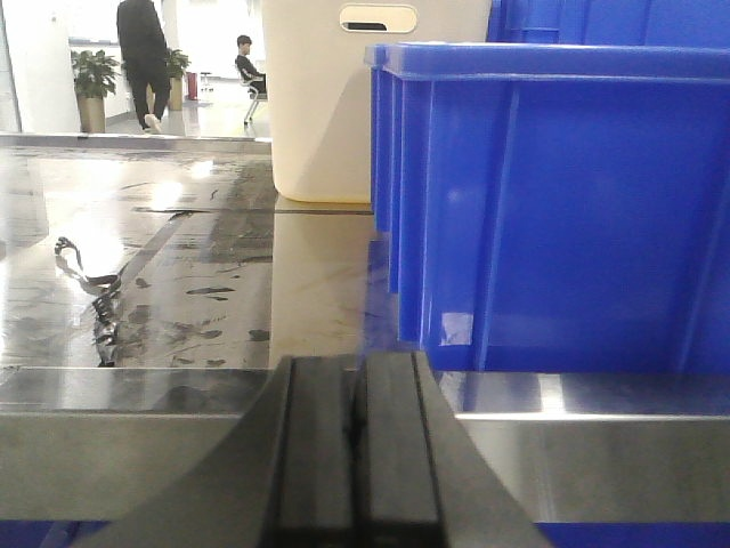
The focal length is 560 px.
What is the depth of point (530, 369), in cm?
28.8
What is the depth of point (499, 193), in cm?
25.3
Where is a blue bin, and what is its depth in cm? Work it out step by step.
Location: (559, 223)
Edge pixels: (554, 46), (554, 371)
Size in pixels = 371 − 46 = 325 px
True size ≈ 15.8 cm
Distance = focal length × true size / size in pixels = 560 × 15.8 / 325 = 27.2 cm
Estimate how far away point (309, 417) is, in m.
0.092
